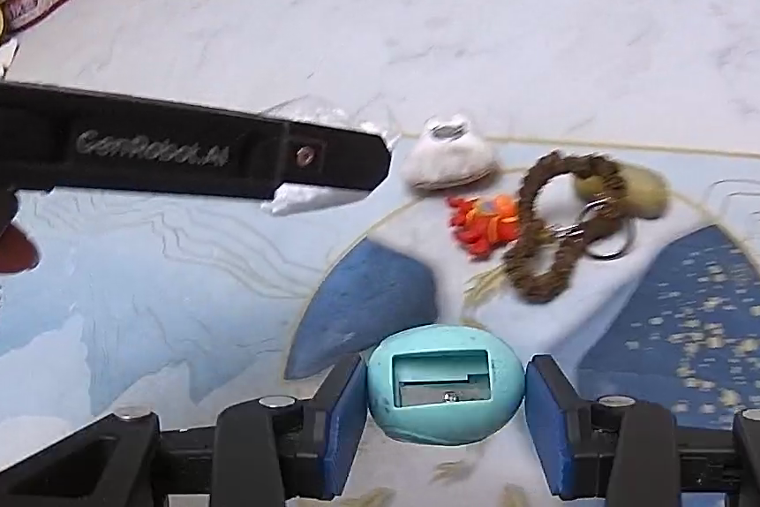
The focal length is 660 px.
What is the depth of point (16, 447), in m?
0.312
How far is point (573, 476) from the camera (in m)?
0.094
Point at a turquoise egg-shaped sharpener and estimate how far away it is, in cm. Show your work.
Location: (440, 382)
Opposite edges: (445, 325), (445, 444)
Size in the image = 444 - 325 = 119 px
Physical size ≈ 2.7 cm
Depth = focal length * physical size / size in the image = 660 * 2.7 / 119 = 15.0 cm
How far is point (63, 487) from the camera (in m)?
0.072
